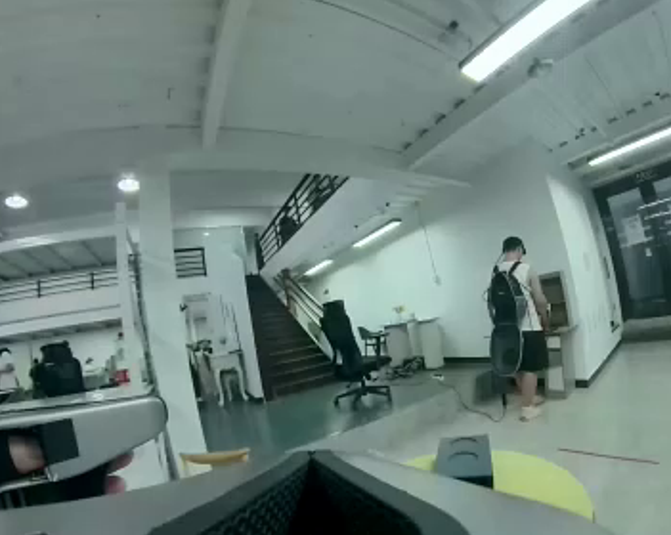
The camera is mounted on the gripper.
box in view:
Yes.
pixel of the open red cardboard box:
Not in this picture.
